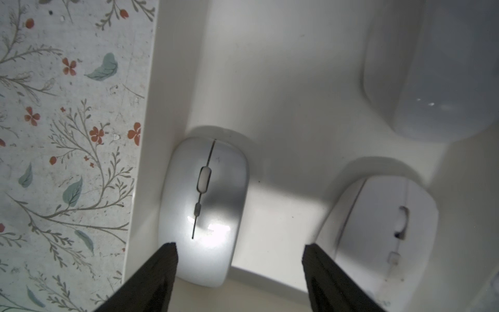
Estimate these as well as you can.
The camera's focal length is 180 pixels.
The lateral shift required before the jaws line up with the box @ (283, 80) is 2.4 cm right.
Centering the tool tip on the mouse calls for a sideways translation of 2.6 cm left.
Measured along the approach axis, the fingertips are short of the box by 5.7 cm.
